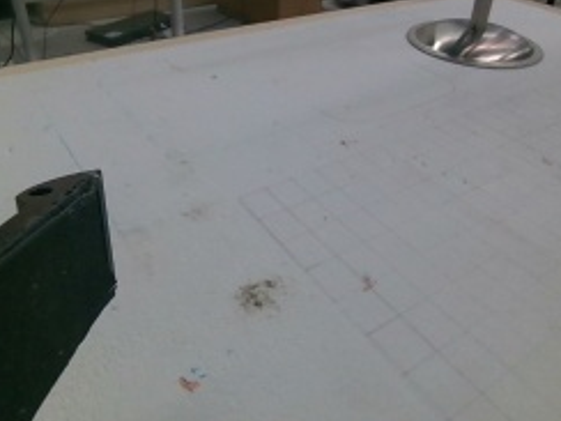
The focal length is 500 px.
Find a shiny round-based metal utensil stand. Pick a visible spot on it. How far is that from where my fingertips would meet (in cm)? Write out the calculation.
Where the fingertips would meet: pixel (342, 193), depth ≈ 11.2 cm
Shiny round-based metal utensil stand: pixel (502, 49), depth ≈ 53.0 cm
Forward = object depth - fingertip depth = 53.0 - 11.2 = 41.8 cm
Right of the fingertips ≈ 21.1 cm
Down from the fingertips ≈ -12.8 cm
Distance = sqrt(forward^2 + right^2 + down^2) = sqrt(41.8^2 + 21.1^2 + (-12.8)^2) = 48.5 cm
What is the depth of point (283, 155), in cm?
34.6
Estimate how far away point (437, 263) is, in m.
0.263
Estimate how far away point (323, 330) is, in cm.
22.4
